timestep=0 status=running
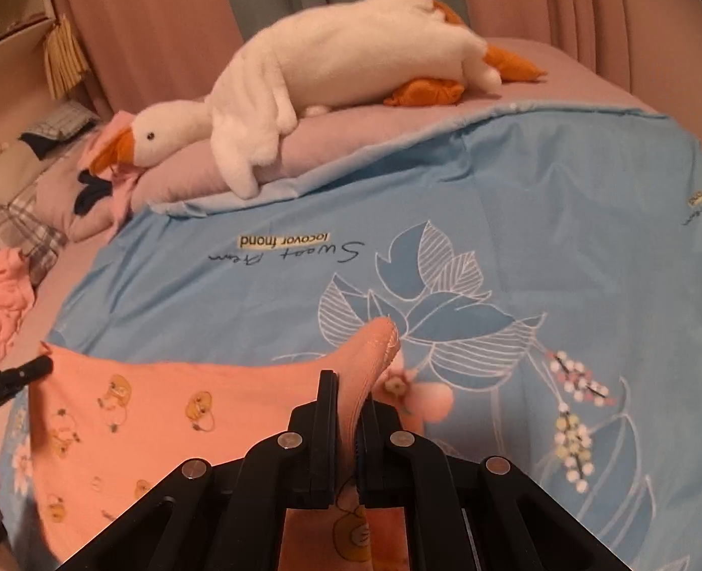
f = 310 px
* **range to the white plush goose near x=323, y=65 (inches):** 15.0
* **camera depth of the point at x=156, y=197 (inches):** 19.5
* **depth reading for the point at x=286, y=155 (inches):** 15.6
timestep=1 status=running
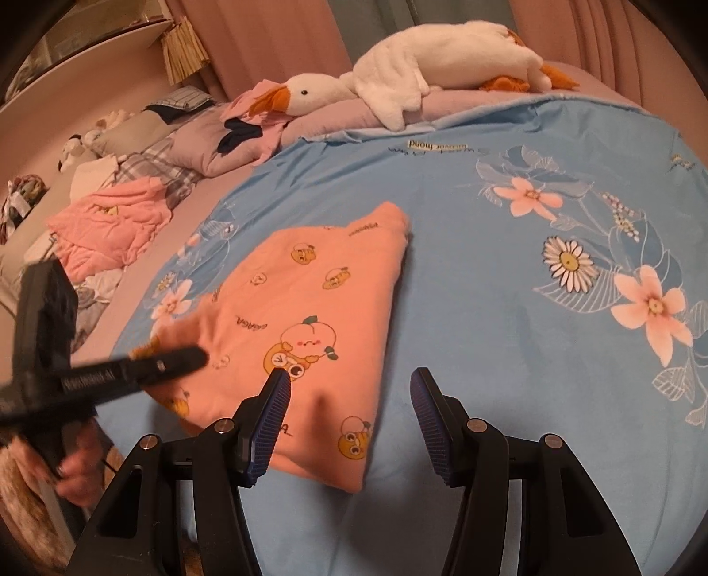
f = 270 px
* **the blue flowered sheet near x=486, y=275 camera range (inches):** 8.5
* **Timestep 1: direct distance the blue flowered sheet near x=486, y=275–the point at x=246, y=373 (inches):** 8.1
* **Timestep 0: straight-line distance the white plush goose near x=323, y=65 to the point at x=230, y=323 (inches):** 15.2
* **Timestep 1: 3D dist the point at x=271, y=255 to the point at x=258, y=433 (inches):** 8.3
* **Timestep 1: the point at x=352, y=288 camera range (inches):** 7.6
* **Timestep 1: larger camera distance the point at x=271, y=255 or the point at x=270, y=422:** point at x=271, y=255
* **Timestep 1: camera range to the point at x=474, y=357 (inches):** 6.9
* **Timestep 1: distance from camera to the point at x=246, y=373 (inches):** 6.7
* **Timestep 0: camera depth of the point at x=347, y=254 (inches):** 12.0
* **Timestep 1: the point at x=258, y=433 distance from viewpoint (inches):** 2.9
